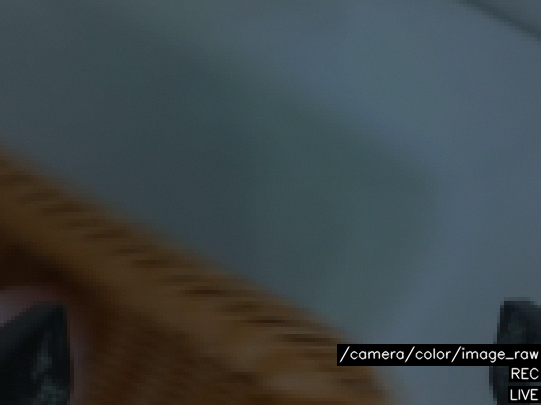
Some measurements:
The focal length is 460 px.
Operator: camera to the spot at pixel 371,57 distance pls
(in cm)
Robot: about 29.6 centimetres
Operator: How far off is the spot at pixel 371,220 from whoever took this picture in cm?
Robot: about 29.1 centimetres
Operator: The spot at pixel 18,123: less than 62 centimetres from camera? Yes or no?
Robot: yes
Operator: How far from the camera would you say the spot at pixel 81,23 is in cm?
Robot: about 29.6 centimetres
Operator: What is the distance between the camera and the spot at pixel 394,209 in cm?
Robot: about 29.1 centimetres
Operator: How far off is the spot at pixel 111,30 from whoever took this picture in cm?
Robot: about 29.6 centimetres
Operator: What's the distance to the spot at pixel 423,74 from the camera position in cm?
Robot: about 29.5 centimetres
